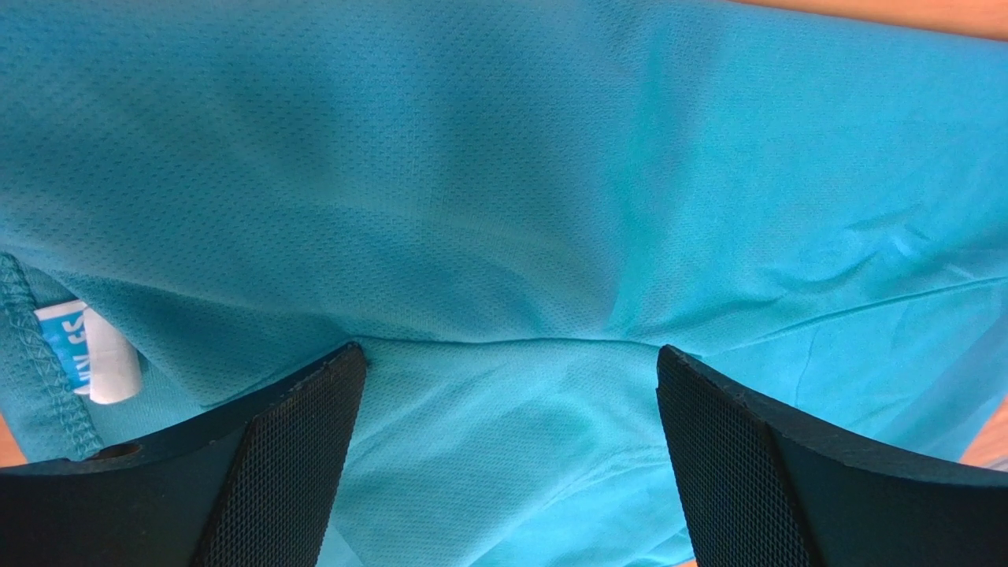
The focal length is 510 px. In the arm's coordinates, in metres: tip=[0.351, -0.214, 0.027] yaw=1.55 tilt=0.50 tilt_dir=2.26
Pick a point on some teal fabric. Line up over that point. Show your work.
Teal fabric: at (520, 190)
Where the gripper would land: (491, 327)
Offset right in the image ~ 0.009 m
Offset up in the image ~ 0.044 m
Image right, in the arm's axes = (cos(yaw), sin(yaw)) = (cos(1.55), sin(1.55)) = (0.021, 1.000)
Image up, in the arm's axes = (-sin(yaw), cos(yaw)) = (-1.000, 0.021)
Move = offset right * image right + offset up * image up = 0.009 * (0.021, 1.000) + 0.044 * (-1.000, 0.021) = (-0.044, 0.010) m
Goal = tip + move = (0.351, -0.214) + (-0.044, 0.010) = (0.307, -0.204) m
Distance to move = sqrt((-0.044)**2 + 0.010**2) = 0.045 m
Lined up to begin with (within 0.02 m)? 0.045 >= 0.02, so no
